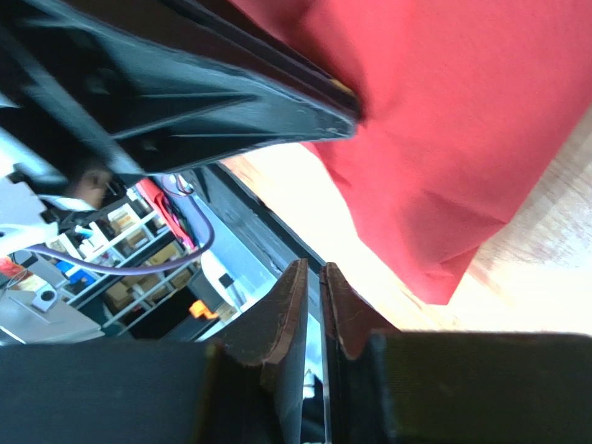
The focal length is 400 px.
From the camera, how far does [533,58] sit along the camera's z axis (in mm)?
81

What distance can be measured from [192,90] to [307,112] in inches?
1.45

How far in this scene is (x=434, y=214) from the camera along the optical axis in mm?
137

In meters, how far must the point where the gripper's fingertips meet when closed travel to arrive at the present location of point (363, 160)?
0.046

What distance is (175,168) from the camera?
148 mm

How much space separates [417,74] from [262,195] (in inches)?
8.44

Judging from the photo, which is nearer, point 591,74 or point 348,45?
point 591,74

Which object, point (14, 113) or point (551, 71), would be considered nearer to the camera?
point (551, 71)

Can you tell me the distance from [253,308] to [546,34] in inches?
3.41

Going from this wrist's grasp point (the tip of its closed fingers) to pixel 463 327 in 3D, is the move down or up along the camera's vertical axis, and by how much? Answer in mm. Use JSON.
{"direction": "down", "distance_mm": 34}

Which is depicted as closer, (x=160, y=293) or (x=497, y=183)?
(x=497, y=183)

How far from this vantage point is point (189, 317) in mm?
4434

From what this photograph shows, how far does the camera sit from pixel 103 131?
12.6cm

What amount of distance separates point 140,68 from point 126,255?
4668 mm

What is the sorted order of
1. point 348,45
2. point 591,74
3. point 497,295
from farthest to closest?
point 497,295
point 348,45
point 591,74

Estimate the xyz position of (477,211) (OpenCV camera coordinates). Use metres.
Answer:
(0.057, -0.003, 0.122)

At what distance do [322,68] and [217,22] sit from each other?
0.042 metres

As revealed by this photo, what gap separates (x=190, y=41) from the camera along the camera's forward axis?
0.106 metres

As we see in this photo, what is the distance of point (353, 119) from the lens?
133mm

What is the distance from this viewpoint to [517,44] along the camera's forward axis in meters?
0.082

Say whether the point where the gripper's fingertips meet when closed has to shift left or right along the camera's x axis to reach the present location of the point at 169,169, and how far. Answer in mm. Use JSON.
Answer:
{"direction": "left", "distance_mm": 52}

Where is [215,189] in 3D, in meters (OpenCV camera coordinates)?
(-0.084, -0.035, 0.424)

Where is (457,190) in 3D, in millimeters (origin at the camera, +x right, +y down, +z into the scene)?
(51, -10, 122)

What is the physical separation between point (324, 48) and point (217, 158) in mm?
55

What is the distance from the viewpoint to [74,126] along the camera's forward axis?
126 millimetres

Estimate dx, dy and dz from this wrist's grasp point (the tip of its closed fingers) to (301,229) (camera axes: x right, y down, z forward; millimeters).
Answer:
(-2, -12, 140)

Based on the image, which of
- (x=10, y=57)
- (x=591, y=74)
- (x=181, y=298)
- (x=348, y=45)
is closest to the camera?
(x=591, y=74)
